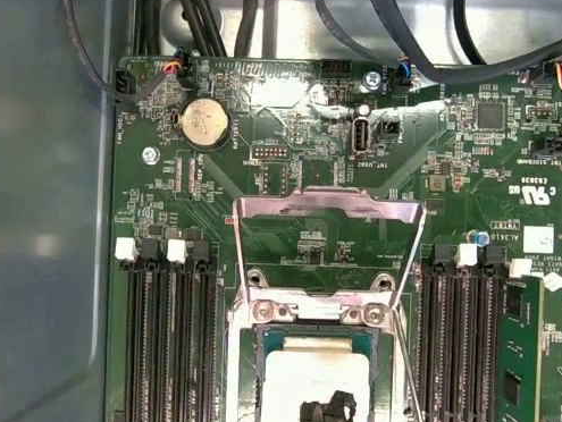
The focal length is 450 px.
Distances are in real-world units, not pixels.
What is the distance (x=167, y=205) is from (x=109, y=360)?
71 mm

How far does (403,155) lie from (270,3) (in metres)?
0.096

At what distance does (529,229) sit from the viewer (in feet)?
0.625

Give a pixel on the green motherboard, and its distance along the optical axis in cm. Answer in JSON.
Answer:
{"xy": [479, 159], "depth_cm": 19.4}

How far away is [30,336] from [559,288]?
0.677ft

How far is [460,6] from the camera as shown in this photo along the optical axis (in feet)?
0.675

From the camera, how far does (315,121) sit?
0.647 ft

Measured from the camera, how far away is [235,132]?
7.81 inches

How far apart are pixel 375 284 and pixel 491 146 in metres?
0.078

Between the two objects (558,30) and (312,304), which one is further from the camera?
(558,30)

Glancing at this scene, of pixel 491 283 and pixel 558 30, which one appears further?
pixel 558 30

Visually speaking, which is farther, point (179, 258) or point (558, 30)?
point (558, 30)

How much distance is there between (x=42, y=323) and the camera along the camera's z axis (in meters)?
0.151

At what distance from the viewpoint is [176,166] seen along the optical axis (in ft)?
0.650

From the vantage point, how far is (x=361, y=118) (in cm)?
18.2

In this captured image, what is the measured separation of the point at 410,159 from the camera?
0.639 feet

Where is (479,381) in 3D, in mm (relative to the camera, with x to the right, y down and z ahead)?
(85, 73, 184)

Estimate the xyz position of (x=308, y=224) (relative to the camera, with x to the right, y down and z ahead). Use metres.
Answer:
(0.012, 0.006, 0.194)
